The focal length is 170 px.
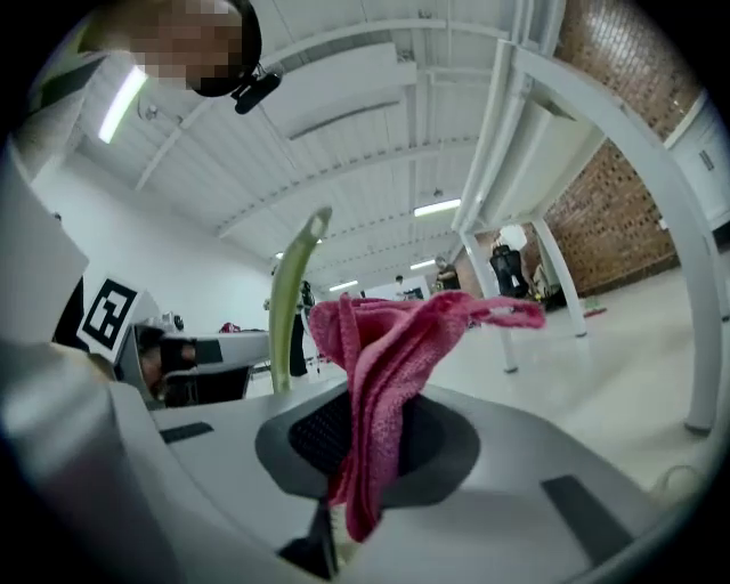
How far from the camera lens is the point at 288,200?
256.1 cm

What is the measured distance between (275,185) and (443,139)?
2.82 meters

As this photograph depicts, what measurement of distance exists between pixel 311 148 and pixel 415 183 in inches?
78.35

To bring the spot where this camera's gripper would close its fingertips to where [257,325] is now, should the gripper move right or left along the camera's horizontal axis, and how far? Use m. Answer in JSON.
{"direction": "left", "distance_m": 2.528}

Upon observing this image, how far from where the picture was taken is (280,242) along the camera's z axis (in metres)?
3.82

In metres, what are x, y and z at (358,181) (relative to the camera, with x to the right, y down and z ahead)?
(-0.202, -1.967, 2.741)

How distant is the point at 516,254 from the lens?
2.06m

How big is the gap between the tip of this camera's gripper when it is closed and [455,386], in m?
0.81

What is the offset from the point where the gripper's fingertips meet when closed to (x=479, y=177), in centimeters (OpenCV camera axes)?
(39.9, -46.7, 38.0)

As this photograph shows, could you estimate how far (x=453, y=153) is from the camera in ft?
7.05

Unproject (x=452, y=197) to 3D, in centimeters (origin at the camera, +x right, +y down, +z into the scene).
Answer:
(190.4, -220.4, 348.0)

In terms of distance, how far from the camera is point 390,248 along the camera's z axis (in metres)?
5.27

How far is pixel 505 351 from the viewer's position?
0.61 metres

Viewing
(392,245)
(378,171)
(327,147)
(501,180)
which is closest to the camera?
(501,180)

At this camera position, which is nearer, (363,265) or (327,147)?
(327,147)

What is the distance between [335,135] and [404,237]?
3.38 meters

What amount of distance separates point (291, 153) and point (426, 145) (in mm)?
2056

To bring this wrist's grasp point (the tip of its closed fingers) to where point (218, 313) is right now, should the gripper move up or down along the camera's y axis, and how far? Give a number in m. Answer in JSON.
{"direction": "down", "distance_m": 0.325}

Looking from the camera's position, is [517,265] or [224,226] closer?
[517,265]

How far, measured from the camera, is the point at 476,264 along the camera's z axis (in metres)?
0.74

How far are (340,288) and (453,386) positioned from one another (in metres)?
6.07

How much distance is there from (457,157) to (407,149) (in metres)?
1.03

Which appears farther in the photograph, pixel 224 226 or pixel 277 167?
pixel 224 226

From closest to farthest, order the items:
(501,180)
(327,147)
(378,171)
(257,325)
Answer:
(501,180), (327,147), (378,171), (257,325)

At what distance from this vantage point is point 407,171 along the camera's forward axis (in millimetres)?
2683

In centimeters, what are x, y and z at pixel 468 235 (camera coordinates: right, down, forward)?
(48.8, -28.5, 76.7)

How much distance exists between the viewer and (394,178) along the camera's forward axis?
9.174 ft
